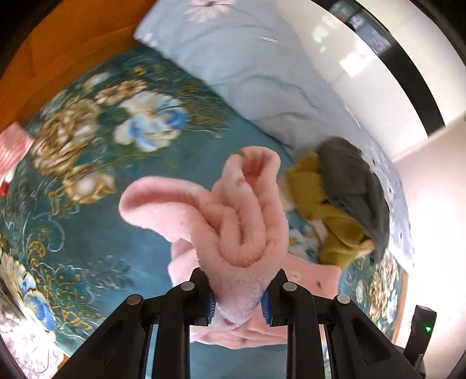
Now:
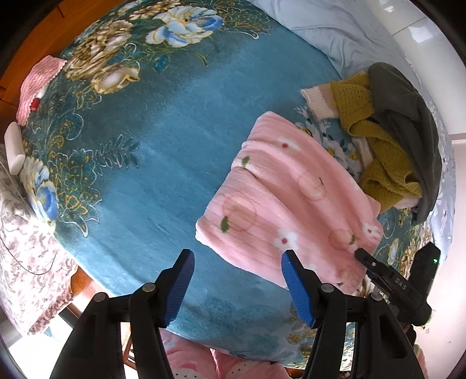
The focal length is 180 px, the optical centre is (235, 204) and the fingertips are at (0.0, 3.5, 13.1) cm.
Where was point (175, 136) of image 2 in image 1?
[165, 259]
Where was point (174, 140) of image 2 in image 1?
[165, 263]
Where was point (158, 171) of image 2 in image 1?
[156, 292]
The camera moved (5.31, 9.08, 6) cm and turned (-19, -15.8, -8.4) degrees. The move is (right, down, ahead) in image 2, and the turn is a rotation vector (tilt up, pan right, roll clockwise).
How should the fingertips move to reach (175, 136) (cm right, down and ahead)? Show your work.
Match in image 1: (165, 259)
Lens distortion: too large to triangulate
Estimated depth ≈ 26.9 cm
Right of the camera ≈ -9.7 cm
Down from the camera ≈ -11.1 cm
Offset = (right, down, depth) - fingertips = (-9.7, -11.1, 26.9) - (0.0, 3.5, 13.1) = (-9.7, -14.6, 13.8) cm
If I closed now, would that point be between the fingertips? no
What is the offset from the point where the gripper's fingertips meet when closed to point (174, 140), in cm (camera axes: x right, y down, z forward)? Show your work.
Match in image 1: (165, 263)
Lens distortion: too large to triangulate
Estimated depth ≈ 26.9 cm
Right of the camera ≈ -9.8 cm
Down from the camera ≈ -10.5 cm
Offset = (right, down, depth) - fingertips = (-9.8, -10.5, 26.9) - (0.0, 3.5, 13.1) = (-9.8, -14.0, 13.8) cm
If I closed now, would that point be between the fingertips? no
